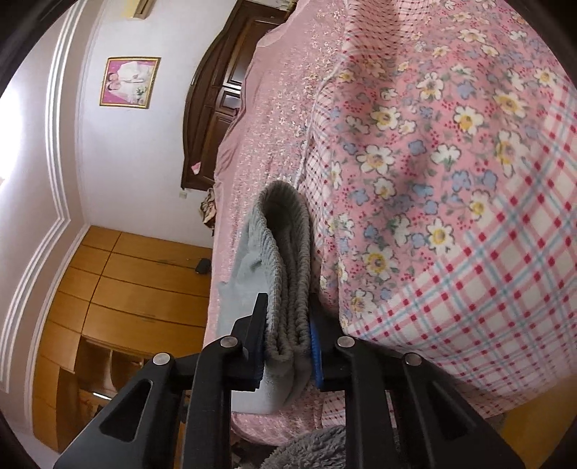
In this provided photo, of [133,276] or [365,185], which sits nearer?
[365,185]

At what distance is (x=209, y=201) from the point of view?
7.457ft

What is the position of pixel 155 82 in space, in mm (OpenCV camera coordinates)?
(-1438, -1733, 1609)

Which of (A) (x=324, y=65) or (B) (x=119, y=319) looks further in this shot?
(B) (x=119, y=319)

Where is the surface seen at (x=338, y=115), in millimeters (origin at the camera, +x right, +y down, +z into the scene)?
(24, -63, 96)

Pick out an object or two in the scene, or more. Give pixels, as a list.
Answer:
- pants (285, 288)

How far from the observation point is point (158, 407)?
45mm

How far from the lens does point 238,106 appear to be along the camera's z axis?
1.864m

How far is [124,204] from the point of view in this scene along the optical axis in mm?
2518

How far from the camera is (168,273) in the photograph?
8.962 ft

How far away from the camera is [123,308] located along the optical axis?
2076 millimetres

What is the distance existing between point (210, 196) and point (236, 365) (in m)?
2.437

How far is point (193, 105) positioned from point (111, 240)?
2346mm

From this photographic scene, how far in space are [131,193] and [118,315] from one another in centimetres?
161.6

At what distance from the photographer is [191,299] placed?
2612mm

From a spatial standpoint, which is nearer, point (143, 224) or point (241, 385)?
point (241, 385)

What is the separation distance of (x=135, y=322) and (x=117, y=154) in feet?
6.833

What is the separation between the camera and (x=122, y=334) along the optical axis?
1867mm
